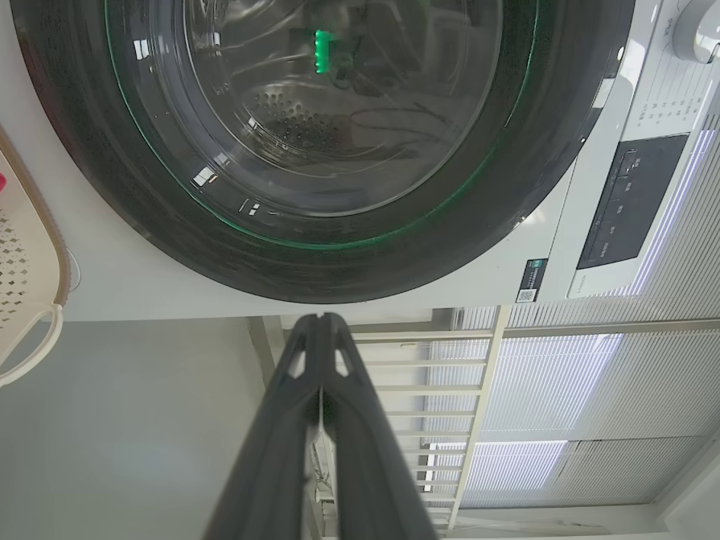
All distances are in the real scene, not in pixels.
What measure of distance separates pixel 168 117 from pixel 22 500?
0.585 m

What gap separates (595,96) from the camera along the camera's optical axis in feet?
1.077

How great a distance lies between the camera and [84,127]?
328 mm

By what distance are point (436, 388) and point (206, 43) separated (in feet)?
5.688

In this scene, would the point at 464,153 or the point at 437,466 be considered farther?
the point at 437,466

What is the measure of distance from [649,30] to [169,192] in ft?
1.503

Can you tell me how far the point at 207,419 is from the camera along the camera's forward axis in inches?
46.56

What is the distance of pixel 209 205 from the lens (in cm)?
39.0

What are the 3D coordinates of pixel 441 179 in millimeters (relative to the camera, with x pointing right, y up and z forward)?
(78, 88, 394)

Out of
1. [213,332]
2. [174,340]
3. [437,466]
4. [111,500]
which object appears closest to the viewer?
[111,500]

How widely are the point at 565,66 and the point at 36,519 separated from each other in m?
0.861

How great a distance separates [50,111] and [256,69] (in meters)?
0.196

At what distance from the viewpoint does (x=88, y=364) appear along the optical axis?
665 millimetres

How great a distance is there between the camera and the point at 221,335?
1.350m

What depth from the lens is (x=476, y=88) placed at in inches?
14.12

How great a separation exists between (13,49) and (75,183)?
0.139 m

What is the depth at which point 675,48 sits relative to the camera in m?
0.364

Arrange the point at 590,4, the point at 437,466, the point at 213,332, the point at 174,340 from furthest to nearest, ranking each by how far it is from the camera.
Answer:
the point at 437,466 > the point at 213,332 > the point at 174,340 > the point at 590,4

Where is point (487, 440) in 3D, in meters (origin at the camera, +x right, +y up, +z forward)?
(0.672, -0.916, 2.209)

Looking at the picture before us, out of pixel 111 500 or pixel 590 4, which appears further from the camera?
pixel 111 500

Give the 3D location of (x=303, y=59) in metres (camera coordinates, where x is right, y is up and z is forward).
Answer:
(-0.056, 0.210, 0.381)

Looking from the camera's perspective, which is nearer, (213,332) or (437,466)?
(213,332)

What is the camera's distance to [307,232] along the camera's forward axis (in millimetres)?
417
